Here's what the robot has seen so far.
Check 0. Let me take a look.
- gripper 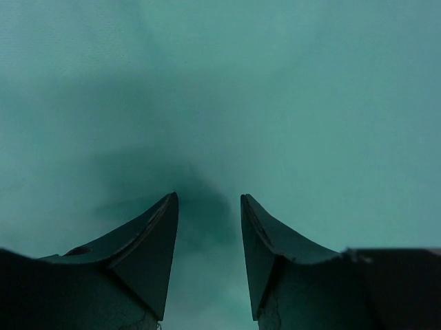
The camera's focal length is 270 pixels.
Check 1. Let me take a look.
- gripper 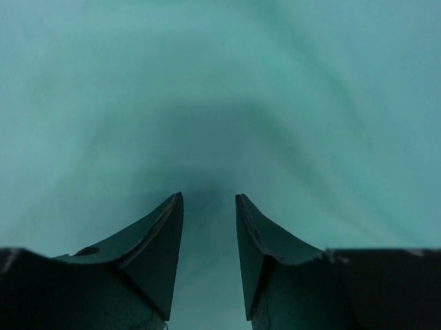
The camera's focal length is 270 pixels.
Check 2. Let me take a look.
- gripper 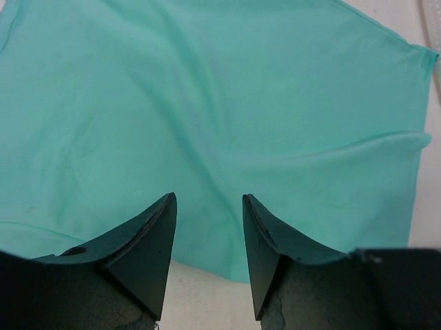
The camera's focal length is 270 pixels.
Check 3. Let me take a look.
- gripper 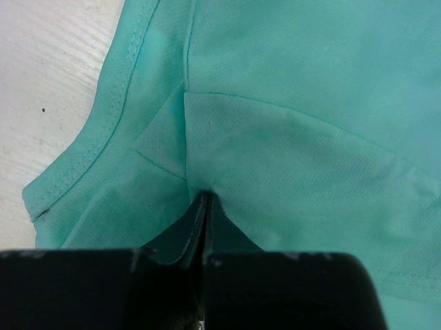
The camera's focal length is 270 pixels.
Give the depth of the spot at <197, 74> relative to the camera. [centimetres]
roughly 13.1 cm
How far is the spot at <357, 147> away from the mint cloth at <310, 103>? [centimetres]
roughly 3.6 cm
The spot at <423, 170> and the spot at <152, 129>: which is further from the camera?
the spot at <423, 170>
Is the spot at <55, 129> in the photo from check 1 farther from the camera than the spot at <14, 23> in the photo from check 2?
no
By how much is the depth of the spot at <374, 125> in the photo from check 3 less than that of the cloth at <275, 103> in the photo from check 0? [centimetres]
2.4 cm
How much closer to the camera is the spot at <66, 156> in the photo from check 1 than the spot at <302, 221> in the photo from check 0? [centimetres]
5.2 cm
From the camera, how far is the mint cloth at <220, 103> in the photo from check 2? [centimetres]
roughly 33.0 cm
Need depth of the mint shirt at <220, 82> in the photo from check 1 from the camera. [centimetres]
roughly 15.2 cm
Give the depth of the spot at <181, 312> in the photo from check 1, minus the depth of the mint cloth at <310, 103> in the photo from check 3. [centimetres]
2.4 cm
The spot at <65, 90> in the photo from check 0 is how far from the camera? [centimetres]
roughly 12.6 cm
